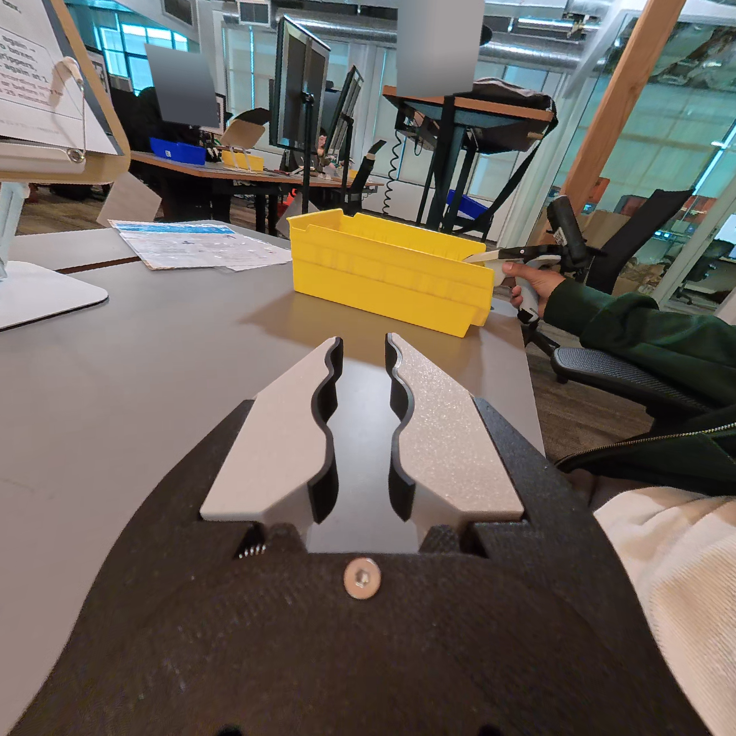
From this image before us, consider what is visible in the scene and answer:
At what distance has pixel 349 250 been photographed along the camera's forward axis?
411 millimetres

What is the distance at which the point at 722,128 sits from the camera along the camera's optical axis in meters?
4.078

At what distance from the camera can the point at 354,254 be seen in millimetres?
412

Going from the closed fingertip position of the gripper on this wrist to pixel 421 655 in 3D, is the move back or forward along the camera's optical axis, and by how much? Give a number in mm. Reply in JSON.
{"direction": "back", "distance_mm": 110}

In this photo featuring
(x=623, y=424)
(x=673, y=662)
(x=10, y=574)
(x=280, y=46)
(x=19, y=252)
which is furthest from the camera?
(x=623, y=424)

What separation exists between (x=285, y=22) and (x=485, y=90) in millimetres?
863

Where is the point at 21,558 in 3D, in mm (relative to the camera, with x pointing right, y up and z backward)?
(-160, -88, -143)

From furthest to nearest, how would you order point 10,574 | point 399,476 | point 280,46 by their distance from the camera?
1. point 280,46
2. point 10,574
3. point 399,476

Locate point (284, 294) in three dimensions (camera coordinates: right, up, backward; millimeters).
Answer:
(-124, 109, -458)

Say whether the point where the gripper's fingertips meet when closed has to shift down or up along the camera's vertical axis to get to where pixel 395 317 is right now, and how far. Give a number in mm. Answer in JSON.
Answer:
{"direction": "up", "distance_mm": 59}

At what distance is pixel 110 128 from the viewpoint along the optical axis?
0.307 meters

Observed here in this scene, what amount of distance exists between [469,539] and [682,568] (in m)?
0.251

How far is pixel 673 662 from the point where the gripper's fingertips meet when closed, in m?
0.254

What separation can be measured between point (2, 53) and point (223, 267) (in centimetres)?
28.6

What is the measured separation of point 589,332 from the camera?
17.71 inches

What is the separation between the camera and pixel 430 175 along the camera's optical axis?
2556mm

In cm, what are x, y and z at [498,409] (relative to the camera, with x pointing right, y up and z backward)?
(13.1, -4.2, -31.1)

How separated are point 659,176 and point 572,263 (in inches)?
245.66

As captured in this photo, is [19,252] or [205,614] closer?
[205,614]

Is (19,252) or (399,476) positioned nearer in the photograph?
(399,476)

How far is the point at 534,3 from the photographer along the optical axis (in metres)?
3.538

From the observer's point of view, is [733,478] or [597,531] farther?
[733,478]

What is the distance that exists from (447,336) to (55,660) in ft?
1.404

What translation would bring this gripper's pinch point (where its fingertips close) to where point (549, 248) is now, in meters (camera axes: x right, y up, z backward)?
(0.291, 0.177, -0.343)

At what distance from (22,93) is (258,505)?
0.391 m

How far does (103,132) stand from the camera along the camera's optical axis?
295 mm

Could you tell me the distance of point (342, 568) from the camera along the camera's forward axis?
51 millimetres
